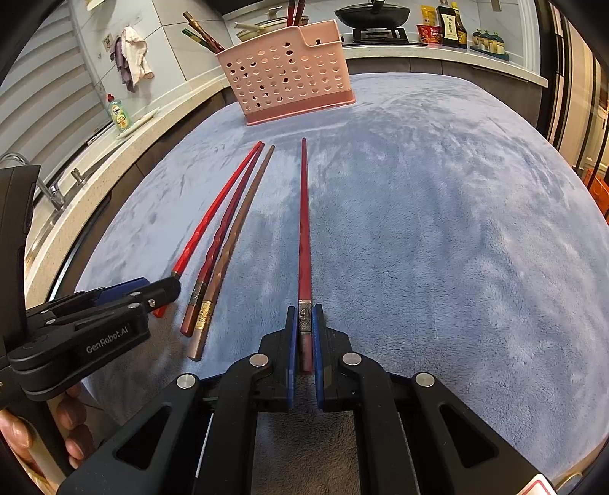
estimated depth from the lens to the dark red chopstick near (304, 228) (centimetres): 16.4
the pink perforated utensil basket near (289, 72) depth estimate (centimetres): 26.6
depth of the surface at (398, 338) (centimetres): 10.5
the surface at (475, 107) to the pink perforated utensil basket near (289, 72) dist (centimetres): 28.6
